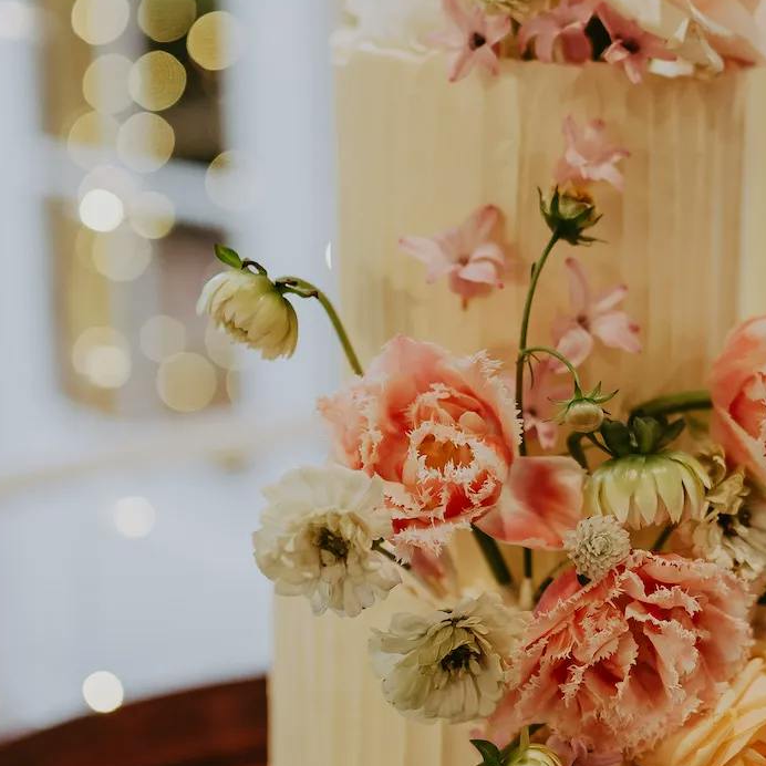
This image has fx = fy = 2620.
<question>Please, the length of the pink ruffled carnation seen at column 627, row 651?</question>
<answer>~9.1 centimeters</answer>
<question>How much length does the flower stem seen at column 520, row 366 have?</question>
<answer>~12.2 centimeters</answer>
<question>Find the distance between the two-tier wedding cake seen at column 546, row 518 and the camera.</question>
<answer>~86.3 centimeters</answer>
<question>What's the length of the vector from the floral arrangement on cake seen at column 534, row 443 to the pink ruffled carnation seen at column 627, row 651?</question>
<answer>~8.4 centimeters</answer>
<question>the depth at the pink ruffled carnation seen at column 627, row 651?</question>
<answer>~84.6 centimeters</answer>
